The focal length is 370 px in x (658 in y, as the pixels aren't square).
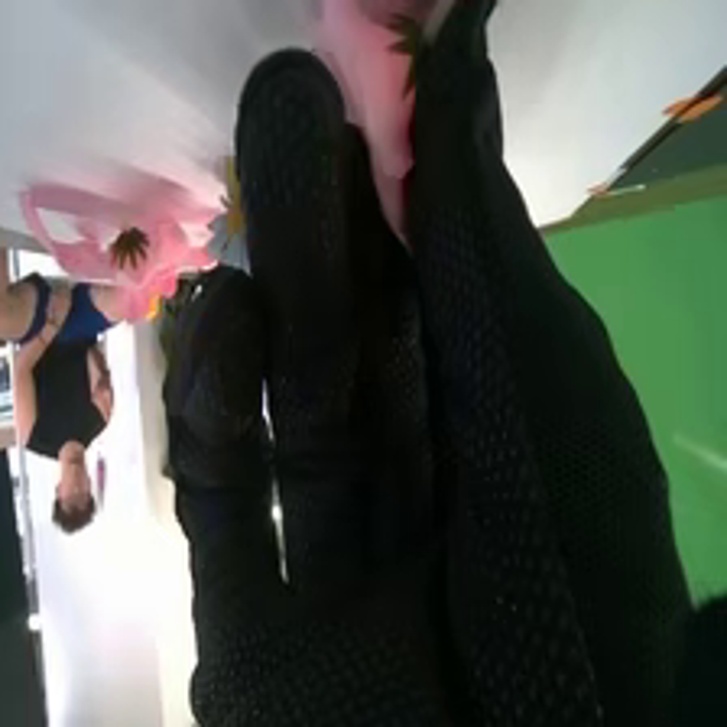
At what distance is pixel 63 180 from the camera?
5.72 inches

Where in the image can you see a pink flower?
(378, 73)

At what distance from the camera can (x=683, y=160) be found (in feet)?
0.763

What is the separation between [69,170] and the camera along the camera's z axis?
0.461 feet

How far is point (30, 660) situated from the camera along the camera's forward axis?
58.8cm

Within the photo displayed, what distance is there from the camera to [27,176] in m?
0.141

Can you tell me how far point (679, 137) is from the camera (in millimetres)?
199

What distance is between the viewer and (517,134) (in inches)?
6.92
